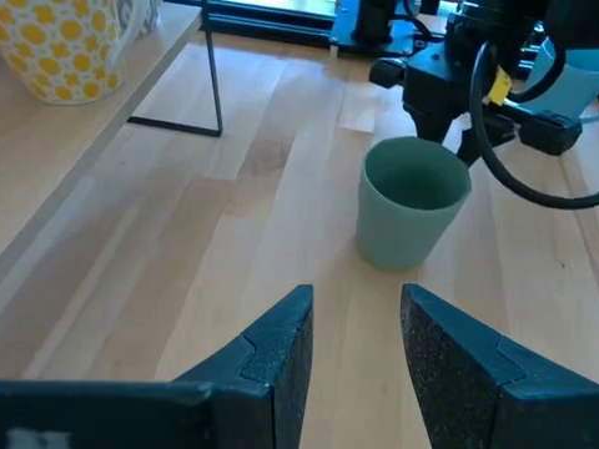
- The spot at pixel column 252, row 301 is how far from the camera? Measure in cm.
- 35.8 cm.
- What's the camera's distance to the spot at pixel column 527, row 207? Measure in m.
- 0.440 m.
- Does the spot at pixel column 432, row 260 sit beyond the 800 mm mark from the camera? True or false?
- False.
